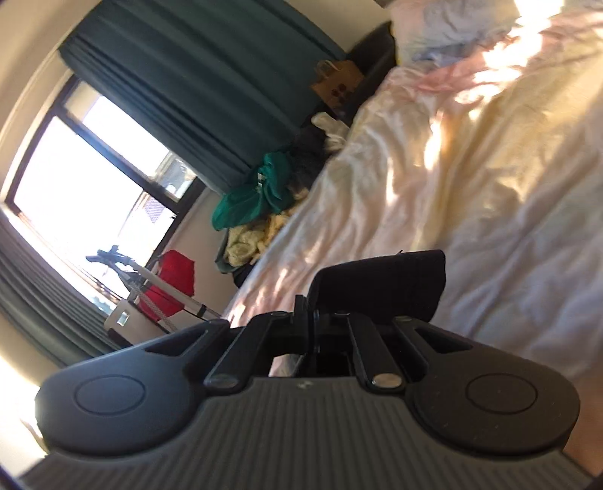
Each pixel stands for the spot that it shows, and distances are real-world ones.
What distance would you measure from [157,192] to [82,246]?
2.516ft

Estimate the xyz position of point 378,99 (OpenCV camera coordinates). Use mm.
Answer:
(194, -363, 682)

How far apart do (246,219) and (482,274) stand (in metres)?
1.34

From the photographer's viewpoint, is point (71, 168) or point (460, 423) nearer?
point (460, 423)

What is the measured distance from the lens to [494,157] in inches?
11.68

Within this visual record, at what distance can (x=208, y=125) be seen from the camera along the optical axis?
5.004 ft

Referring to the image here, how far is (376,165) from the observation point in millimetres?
525

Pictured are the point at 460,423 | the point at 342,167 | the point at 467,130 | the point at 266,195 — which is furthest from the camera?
the point at 266,195

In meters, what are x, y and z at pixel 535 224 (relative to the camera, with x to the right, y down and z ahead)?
(0.228, -0.010, 0.211)

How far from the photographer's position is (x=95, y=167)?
60.43 inches

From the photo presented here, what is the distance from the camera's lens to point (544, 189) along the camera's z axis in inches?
8.43

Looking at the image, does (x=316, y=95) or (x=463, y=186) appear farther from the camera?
(x=316, y=95)

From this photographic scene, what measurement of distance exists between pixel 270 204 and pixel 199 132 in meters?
0.65

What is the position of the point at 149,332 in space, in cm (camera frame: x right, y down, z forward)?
(-75.3, 47.2, 113.4)

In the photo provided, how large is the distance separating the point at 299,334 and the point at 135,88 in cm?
186.1

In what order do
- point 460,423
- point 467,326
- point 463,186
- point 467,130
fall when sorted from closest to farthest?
1. point 460,423
2. point 467,326
3. point 463,186
4. point 467,130

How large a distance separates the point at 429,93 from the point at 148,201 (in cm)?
180.8

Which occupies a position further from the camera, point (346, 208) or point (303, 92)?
point (303, 92)

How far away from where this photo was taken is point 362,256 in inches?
16.55

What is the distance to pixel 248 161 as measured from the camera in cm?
164.0

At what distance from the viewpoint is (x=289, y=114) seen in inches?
66.17

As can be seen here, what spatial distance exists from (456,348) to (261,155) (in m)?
1.70

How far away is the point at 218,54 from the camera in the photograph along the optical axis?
1467 mm
